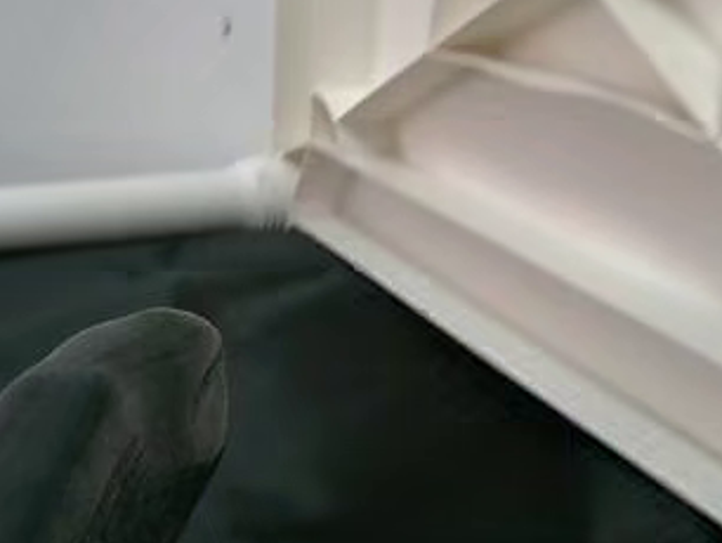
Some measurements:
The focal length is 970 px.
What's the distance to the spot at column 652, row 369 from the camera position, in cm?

37.2

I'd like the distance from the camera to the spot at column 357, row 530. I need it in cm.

33.3

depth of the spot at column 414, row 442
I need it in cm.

38.5

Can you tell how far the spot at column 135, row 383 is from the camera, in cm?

8.1

